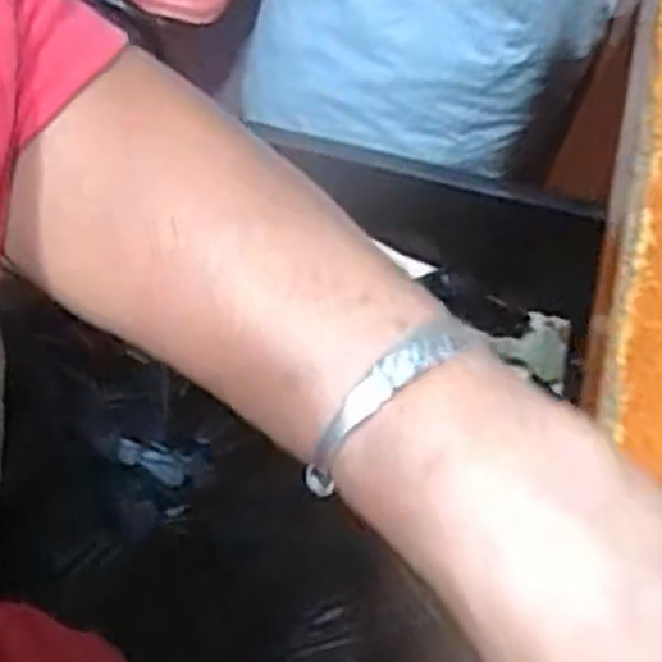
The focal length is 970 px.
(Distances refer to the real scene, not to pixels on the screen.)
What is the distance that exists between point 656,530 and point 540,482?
28 millimetres

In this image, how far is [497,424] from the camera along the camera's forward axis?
9.40 inches

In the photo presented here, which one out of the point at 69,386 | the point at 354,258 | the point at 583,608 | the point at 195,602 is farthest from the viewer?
the point at 69,386

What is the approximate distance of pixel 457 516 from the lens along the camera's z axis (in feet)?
0.756

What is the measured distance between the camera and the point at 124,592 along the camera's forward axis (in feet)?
2.128

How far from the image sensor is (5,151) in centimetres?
26.0

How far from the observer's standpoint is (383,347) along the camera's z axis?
0.249 meters

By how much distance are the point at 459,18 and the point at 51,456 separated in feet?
1.496

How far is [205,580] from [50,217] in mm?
430

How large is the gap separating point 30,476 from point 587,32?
58.9cm

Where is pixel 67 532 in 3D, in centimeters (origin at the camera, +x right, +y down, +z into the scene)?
(-18.0, 13.5, 66.9)

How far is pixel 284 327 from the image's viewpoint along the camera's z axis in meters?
0.250

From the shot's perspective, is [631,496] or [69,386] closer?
[631,496]

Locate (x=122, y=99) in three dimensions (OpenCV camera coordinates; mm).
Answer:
(-60, -67, 270)

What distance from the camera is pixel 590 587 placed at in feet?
0.742

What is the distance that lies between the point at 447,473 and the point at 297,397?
4.3cm

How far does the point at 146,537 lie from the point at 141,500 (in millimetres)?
26

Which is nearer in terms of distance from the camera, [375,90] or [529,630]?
[529,630]

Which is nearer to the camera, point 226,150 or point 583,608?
point 583,608

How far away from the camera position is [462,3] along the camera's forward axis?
2.438 ft

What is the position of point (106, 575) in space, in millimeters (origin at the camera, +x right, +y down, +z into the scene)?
(-149, 159, 654)

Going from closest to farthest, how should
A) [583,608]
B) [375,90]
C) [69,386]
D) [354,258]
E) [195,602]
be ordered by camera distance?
1. [583,608]
2. [354,258]
3. [195,602]
4. [69,386]
5. [375,90]

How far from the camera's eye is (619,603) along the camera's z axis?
22.6 cm
